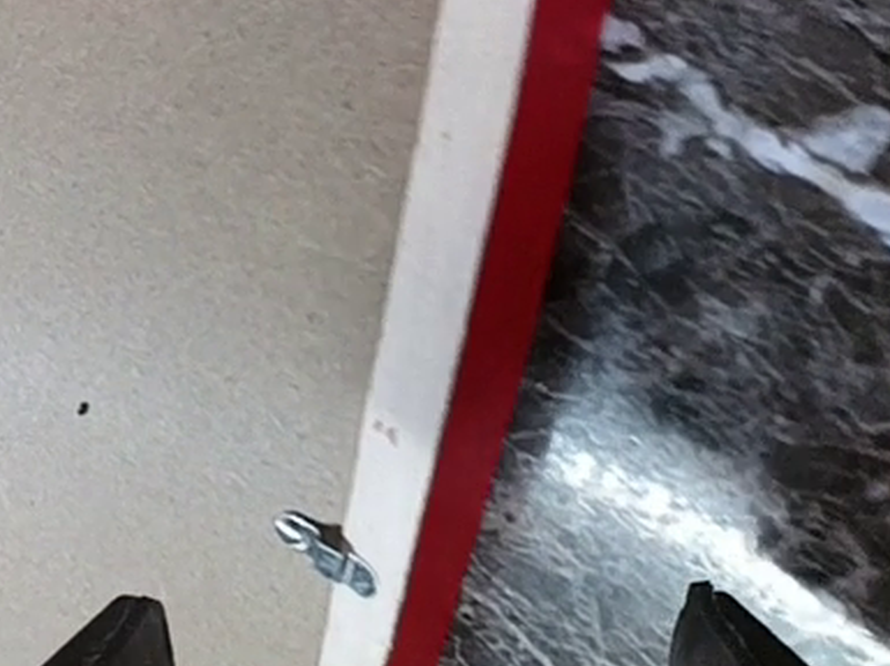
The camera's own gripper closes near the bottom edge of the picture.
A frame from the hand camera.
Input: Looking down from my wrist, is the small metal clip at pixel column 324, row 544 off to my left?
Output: Yes
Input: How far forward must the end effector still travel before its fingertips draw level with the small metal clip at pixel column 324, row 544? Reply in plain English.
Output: The small metal clip at pixel column 324, row 544: 38 millimetres.
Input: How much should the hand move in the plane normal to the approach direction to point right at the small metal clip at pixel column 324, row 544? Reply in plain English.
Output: Go 18 millimetres to the left and 22 millimetres down.
